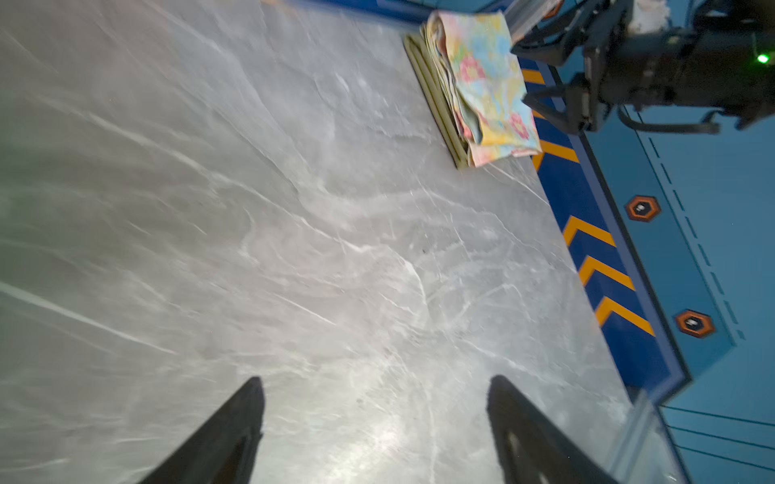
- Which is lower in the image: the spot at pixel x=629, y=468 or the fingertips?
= the spot at pixel x=629, y=468
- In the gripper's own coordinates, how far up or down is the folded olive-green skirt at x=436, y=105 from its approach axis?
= up: 70 millimetres
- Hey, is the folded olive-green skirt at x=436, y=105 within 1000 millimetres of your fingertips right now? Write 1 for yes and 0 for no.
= 1
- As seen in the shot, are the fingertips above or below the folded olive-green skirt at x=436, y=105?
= below
